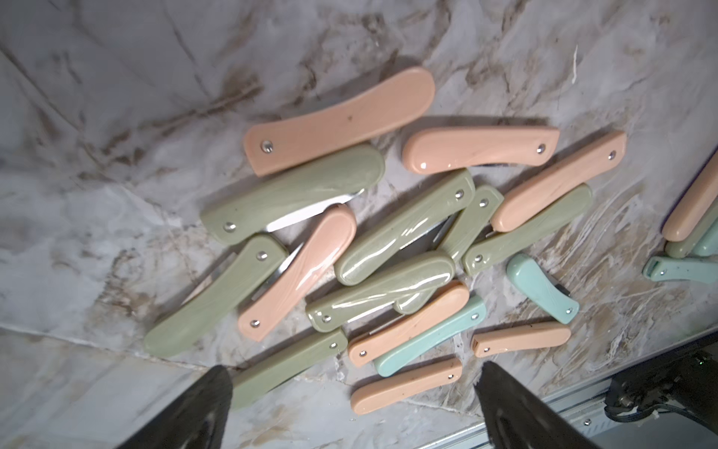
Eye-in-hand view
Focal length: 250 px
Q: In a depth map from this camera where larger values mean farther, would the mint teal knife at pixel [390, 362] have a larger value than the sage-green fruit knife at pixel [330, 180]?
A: yes
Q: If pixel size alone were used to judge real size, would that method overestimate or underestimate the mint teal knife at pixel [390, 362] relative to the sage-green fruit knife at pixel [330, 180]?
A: underestimate
